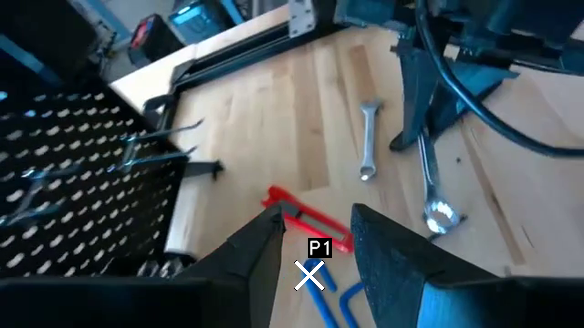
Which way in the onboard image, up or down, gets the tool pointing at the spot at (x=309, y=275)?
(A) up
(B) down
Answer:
B
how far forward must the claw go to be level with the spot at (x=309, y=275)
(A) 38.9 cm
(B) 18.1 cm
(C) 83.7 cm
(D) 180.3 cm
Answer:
B
